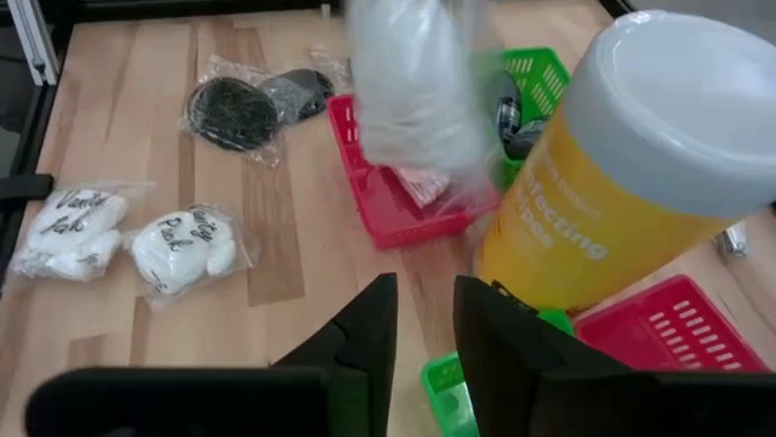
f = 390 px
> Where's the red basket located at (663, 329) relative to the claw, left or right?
right
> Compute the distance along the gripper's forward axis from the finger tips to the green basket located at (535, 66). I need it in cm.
37.6 cm
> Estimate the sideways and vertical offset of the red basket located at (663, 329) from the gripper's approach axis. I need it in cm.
right by 21.5 cm, down by 14.1 cm
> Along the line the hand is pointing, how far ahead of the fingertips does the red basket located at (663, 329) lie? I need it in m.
0.172 m
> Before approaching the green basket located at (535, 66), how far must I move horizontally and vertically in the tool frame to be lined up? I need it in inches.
right by 6.0 in, up by 2.5 in
